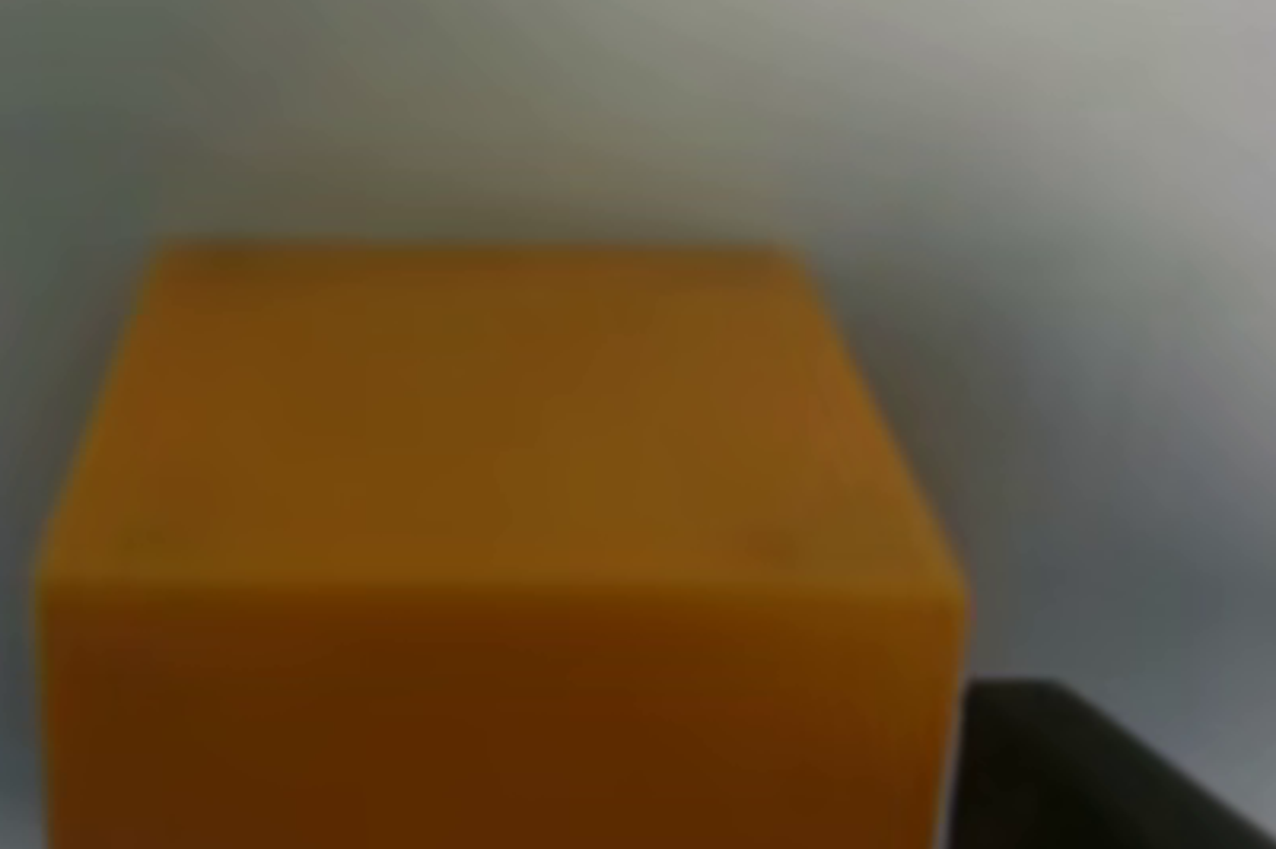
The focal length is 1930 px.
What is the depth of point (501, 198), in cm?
12.2
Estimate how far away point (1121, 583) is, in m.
0.13
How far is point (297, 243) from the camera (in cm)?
12.5
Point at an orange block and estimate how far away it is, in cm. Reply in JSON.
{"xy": [494, 615], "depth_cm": 9.0}
